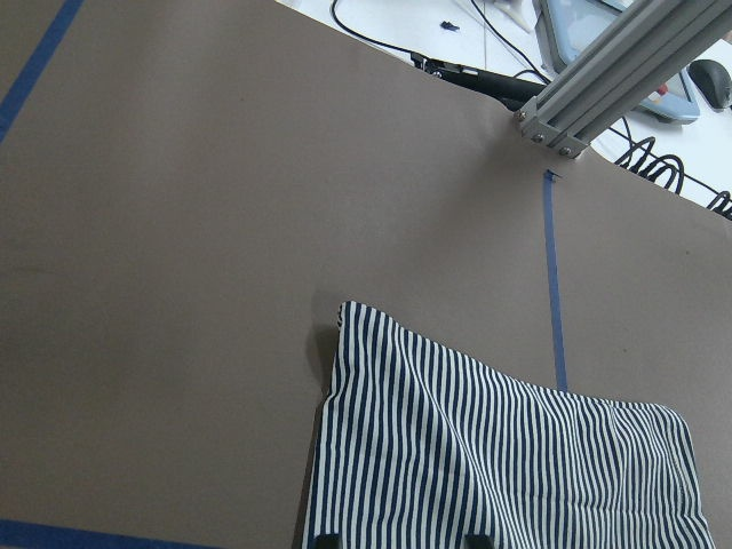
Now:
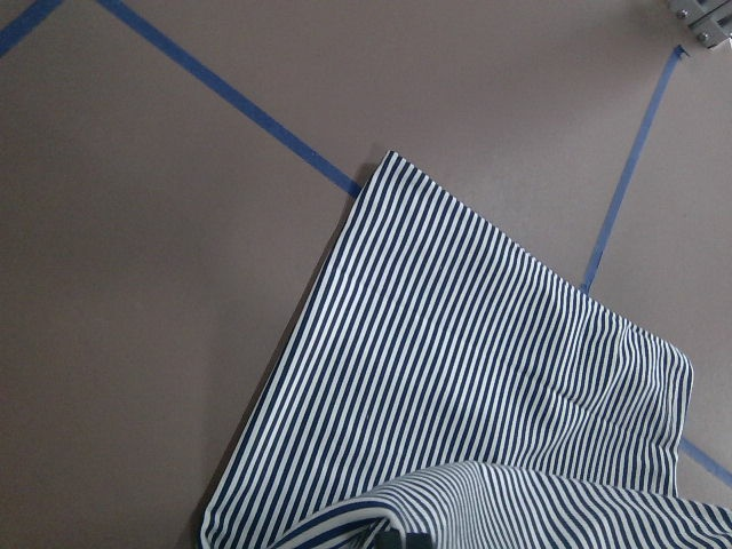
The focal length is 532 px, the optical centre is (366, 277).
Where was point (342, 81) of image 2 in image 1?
[220, 422]
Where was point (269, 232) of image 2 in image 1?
out of view
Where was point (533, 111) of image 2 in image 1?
[443, 326]
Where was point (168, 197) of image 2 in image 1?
out of view
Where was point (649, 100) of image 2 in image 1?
[544, 241]
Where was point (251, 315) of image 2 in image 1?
out of view
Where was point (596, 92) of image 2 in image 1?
[494, 263]
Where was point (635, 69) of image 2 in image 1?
[518, 215]
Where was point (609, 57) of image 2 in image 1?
[490, 216]
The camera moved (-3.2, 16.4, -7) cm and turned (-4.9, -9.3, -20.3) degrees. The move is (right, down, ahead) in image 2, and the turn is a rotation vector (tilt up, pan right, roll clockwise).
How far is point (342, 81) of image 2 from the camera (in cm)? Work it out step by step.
Same point in image 1: (220, 422)
Lens distortion: small
Without the rotation = (220, 422) rotated by (4.9, 9.3, 20.3) degrees = (279, 329)
Parallax in y = 329 - 81 = 248 px
Pixels from centre = 329 - 277 = 52 px
Depth = (focal length * move down - pixels from centre * move ahead) / parallax = (532 * 16.4 - 52 * (-7)) / 248 = (8724.8 - (-364)) / 248 = 9088.8 / 248 = 36.6 cm
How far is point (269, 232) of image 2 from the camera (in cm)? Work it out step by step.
Same point in image 1: out of view, so can't triangulate
Depth: about 32.7 cm
